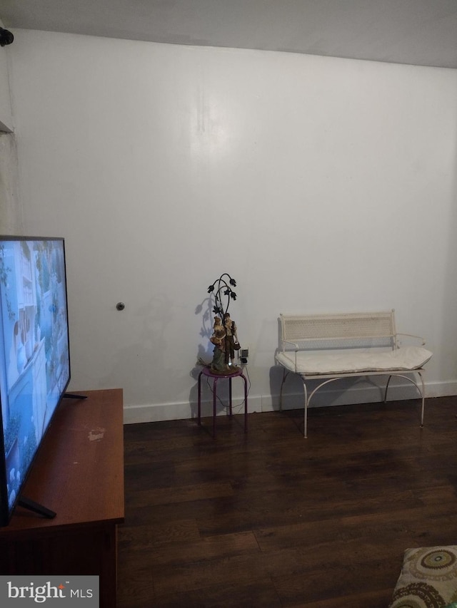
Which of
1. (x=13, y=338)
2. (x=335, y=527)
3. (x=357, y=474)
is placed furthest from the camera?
(x=357, y=474)

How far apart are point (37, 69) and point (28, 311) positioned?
2118mm

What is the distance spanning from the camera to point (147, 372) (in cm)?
329

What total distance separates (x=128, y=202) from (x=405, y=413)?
266 centimetres

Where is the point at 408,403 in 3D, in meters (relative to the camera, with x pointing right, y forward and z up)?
(1.51, 3.77, -0.84)

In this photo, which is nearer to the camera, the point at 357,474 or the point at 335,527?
the point at 335,527

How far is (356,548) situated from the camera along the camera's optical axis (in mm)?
2014

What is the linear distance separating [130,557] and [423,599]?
1193 mm

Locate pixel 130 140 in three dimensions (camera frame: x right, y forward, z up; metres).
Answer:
(-0.67, 3.06, 1.12)

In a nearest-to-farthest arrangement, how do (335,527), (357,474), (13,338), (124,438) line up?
(13,338) → (335,527) → (357,474) → (124,438)

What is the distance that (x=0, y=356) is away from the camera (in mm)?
1133

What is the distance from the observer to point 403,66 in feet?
11.3

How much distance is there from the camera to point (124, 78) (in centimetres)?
298

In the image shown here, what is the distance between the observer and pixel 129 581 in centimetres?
181

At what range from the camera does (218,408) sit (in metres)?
3.45

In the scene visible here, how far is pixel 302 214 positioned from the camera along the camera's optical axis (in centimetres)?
343

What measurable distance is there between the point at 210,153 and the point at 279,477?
2.21 m

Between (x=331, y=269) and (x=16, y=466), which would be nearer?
(x=16, y=466)

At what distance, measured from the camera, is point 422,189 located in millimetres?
3633

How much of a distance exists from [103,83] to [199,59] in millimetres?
674

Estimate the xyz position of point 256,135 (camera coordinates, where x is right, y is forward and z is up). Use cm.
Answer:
(21, 326, 123)

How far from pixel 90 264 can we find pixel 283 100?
72.0 inches

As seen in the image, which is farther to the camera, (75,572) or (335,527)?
(335,527)
